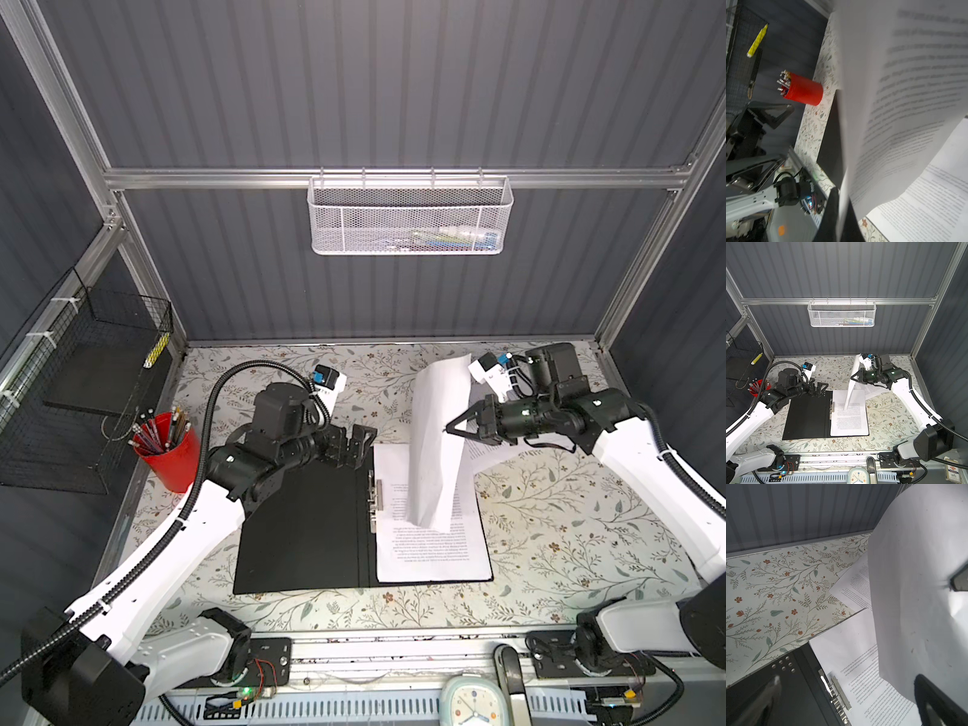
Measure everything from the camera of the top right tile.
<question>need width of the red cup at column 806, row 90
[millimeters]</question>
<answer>99 millimeters</answer>
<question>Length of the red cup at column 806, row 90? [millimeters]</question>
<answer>147 millimeters</answer>
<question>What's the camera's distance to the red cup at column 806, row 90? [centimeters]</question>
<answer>57.1 centimeters</answer>
